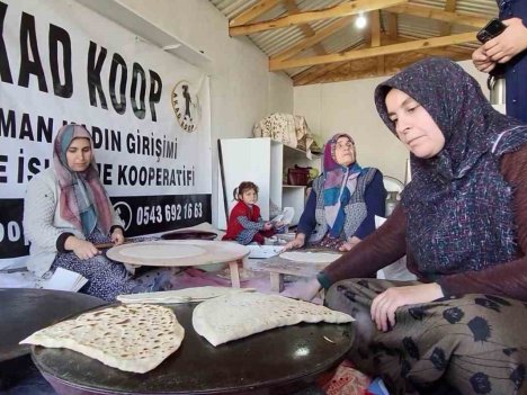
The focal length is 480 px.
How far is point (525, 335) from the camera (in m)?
1.151
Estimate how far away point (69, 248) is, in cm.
229.3
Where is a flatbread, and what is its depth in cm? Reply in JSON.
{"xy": [117, 335], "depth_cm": 107.1}
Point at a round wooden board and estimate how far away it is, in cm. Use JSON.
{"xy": [178, 252], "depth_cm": 220.2}
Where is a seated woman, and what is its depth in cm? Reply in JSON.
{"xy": [78, 221], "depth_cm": 244.2}
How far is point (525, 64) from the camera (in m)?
1.604
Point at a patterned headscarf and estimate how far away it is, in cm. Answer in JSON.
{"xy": [458, 172], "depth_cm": 136.0}
